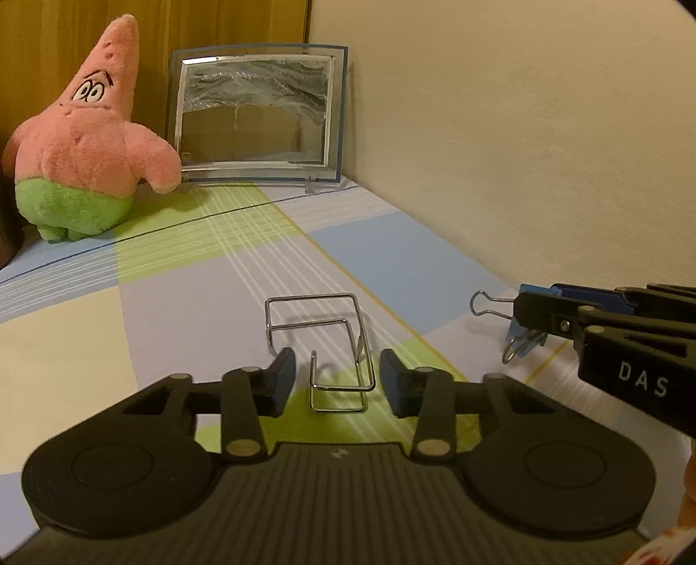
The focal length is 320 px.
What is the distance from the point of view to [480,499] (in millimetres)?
44

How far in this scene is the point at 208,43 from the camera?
31.5 centimetres

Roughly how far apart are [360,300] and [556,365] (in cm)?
15.5

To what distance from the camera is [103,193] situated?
0.780 feet

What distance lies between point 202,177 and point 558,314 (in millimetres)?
379

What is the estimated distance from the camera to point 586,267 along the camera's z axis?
7.90 inches

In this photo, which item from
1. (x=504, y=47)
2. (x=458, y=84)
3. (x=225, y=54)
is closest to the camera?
(x=504, y=47)

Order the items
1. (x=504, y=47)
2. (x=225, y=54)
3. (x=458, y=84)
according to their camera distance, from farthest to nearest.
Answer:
1. (x=225, y=54)
2. (x=458, y=84)
3. (x=504, y=47)

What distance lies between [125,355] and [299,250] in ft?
0.533

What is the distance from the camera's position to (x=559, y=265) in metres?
0.222

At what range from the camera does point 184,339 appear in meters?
0.188

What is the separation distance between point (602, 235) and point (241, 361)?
0.267m

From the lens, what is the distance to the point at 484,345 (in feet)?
0.673

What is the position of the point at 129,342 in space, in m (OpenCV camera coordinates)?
(-0.138, 0.043, 0.179)

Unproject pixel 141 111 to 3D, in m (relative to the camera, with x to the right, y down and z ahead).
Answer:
(-0.247, -0.207, 0.313)

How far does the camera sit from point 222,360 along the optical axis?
179mm

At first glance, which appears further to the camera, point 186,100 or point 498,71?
point 186,100

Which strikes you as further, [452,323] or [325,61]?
[325,61]

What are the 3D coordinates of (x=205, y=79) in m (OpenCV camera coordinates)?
(-0.158, -0.233, 0.309)

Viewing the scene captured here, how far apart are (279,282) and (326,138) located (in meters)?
0.199

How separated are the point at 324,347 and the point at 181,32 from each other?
0.406 meters

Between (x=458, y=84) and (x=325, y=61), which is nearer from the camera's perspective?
(x=458, y=84)

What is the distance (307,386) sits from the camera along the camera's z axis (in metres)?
0.173
